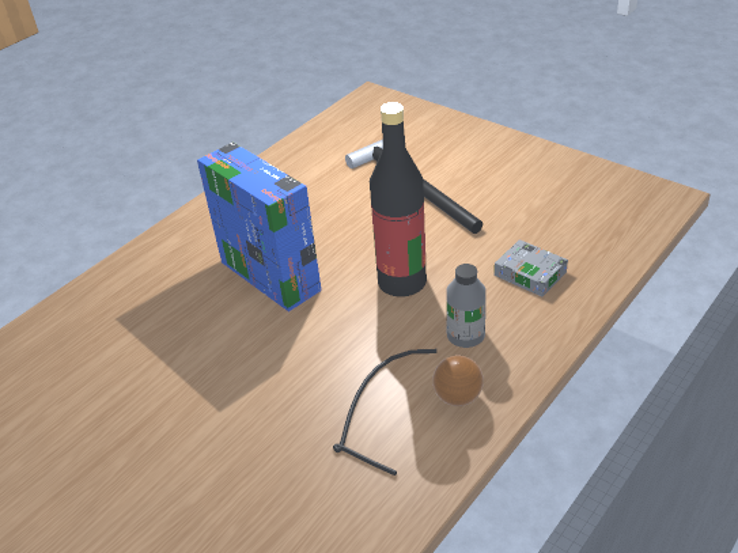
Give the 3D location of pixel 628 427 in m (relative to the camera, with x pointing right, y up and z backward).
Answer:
(0.178, -0.103, -0.590)

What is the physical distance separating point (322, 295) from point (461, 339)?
0.239 m

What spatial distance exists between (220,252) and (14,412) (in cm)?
38.7

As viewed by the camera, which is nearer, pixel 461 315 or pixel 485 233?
pixel 461 315

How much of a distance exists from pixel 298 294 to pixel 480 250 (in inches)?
11.96

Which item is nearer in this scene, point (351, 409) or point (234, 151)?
point (351, 409)

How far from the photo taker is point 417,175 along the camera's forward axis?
3.999 ft

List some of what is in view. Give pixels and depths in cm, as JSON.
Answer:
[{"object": "ball", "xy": [458, 381], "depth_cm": 111.2}, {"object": "bottle", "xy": [465, 307], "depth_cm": 118.7}]

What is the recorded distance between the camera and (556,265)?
1.318m

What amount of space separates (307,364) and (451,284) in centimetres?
23.3

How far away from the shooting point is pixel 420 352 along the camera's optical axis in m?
1.230

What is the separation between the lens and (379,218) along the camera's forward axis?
1.245 metres

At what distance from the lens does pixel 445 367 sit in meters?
1.126

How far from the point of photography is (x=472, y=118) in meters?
1.706

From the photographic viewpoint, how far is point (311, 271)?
1.315 metres

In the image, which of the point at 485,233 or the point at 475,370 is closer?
the point at 475,370

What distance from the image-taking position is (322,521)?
1.035 m

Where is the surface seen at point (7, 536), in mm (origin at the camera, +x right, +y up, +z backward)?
(-432, -311, -1054)
